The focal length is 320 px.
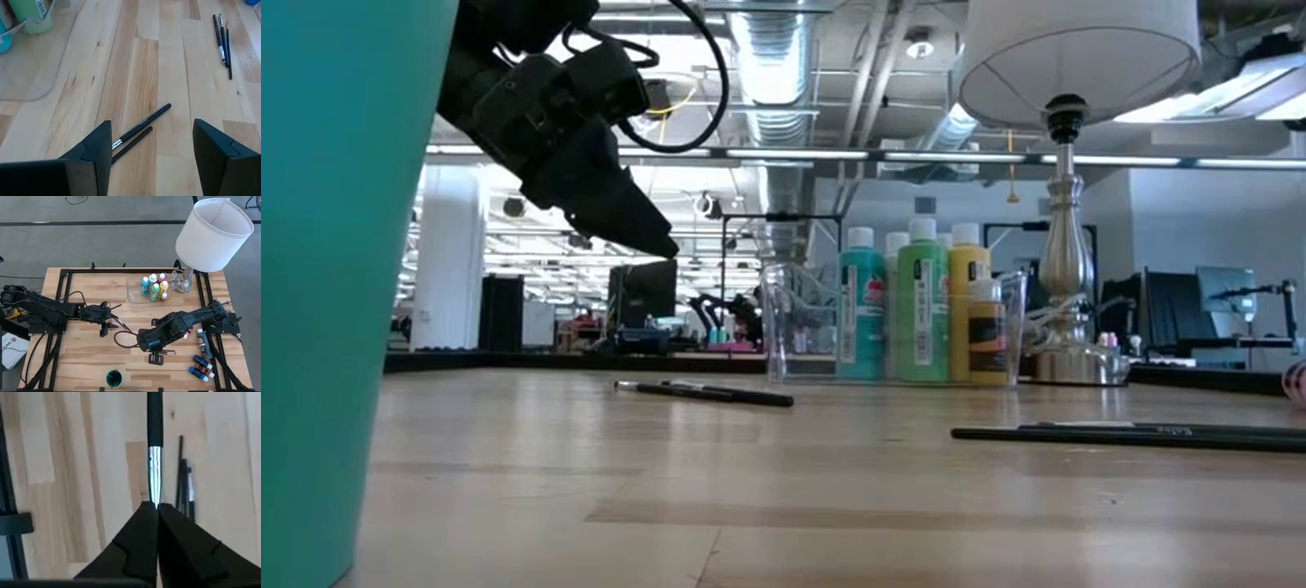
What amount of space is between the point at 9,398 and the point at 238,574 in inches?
14.04

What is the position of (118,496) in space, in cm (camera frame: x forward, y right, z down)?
(36.4, -1.3, 0.7)

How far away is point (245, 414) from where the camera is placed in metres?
0.326

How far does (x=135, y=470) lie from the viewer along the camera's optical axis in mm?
355

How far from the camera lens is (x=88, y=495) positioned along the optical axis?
1.208ft

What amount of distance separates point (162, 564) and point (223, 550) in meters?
0.025

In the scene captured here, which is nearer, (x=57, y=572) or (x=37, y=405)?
(x=37, y=405)

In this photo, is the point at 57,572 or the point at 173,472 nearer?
the point at 173,472

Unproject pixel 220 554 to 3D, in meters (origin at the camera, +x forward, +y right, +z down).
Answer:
(0.070, 0.020, 0.014)

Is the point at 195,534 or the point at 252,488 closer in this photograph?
the point at 195,534

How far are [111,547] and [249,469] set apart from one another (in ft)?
0.974

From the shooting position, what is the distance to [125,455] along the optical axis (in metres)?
0.352

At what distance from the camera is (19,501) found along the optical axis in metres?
0.382

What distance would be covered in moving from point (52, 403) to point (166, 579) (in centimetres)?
30.3

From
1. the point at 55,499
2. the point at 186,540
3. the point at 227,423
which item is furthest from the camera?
the point at 55,499

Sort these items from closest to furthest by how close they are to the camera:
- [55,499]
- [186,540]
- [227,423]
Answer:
[186,540] < [227,423] < [55,499]

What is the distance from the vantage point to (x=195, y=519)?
0.357 meters

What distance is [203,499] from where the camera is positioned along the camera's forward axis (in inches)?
13.84

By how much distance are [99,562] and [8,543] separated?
1.184 feet

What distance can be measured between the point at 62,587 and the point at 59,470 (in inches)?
13.39

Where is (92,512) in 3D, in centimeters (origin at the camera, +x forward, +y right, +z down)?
(37.2, -4.4, 2.6)

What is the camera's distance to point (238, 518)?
1.151 feet

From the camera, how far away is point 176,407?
33.4 cm
